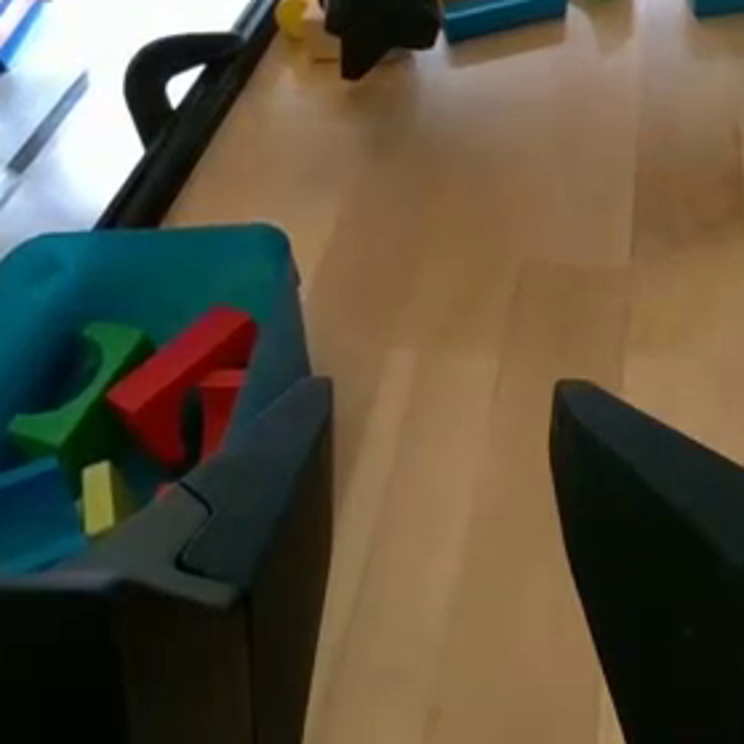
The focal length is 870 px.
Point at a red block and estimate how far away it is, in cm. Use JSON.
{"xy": [214, 345], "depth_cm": 33.2}
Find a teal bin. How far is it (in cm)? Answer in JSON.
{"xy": [142, 278], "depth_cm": 36.1}
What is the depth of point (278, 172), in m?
0.47
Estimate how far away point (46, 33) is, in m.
2.95
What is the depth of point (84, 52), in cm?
278.6
